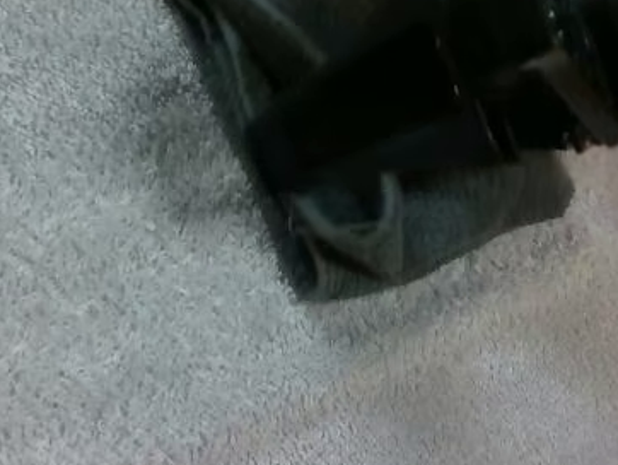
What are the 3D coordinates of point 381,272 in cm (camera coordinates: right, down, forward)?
(2.3, 1.3, 33.1)

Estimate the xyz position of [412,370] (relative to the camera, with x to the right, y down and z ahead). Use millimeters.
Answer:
(34, 45, 338)

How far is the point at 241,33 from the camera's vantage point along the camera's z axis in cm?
32.7

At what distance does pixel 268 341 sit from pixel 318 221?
0.128 feet

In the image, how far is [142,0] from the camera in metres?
0.315

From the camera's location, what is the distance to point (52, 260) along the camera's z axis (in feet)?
0.901

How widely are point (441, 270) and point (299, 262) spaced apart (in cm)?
6.1

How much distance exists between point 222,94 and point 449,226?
0.086 meters

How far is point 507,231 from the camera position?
380mm

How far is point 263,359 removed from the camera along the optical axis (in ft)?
1.002

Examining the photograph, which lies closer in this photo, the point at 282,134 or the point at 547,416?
the point at 282,134

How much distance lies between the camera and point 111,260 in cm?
28.5

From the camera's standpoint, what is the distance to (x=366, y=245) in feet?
1.051

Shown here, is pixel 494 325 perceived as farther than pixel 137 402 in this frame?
Yes

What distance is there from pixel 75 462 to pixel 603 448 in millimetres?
208

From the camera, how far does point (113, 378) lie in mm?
276

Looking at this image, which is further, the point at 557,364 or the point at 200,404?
the point at 557,364

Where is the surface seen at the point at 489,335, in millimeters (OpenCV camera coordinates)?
(63, 36, 364)

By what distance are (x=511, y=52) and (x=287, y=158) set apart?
0.082 metres

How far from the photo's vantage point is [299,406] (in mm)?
308
